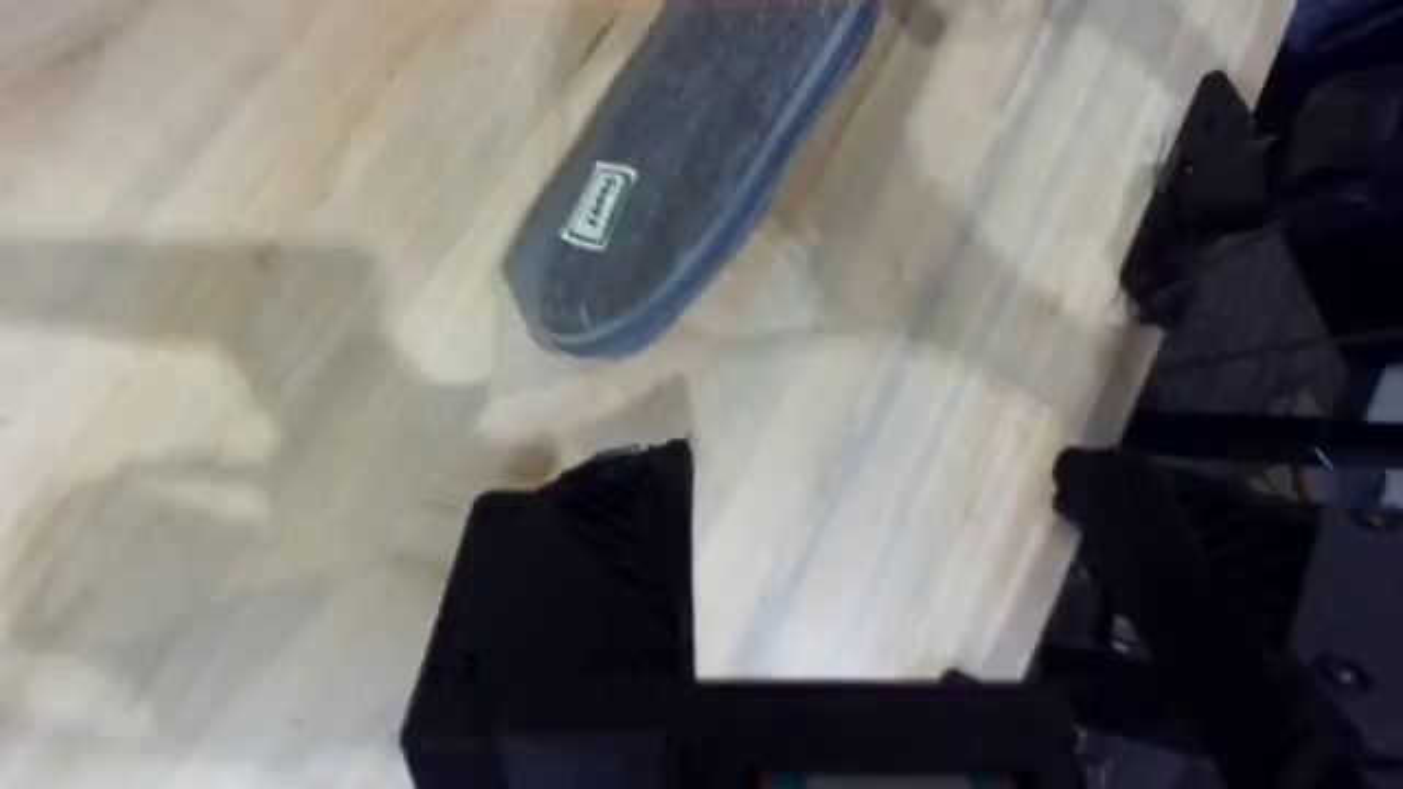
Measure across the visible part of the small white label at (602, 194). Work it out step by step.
True size ≈ 3.5 cm
Edges: (581, 245), (615, 165)
Size in pixels = √((615 - 581)² + (245 - 165)²) = 87 px
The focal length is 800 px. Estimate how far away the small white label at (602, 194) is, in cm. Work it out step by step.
Depth = focal length × true size / size in pixels = 800 × 3.5 / 87 = 32.2 cm
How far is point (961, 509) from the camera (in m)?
0.49
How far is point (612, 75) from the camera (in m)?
0.38
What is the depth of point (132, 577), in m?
0.29
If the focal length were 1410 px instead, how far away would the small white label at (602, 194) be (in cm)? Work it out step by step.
Depth = focal length × true size / size in pixels = 1410 × 3.5 / 87 = 56.7 cm
